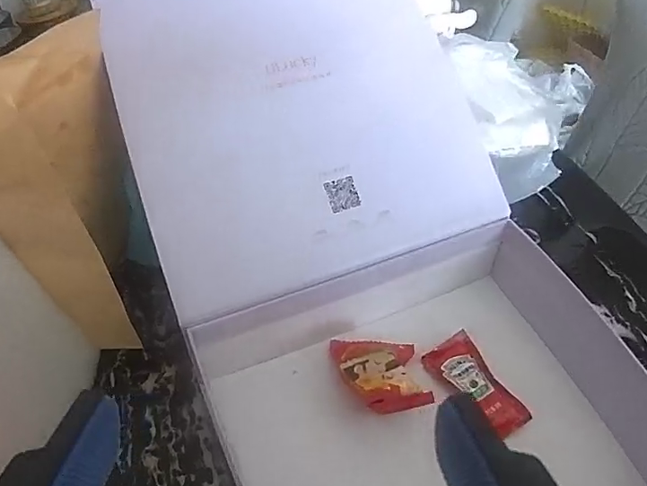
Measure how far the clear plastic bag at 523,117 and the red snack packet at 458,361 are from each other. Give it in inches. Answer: 7.1
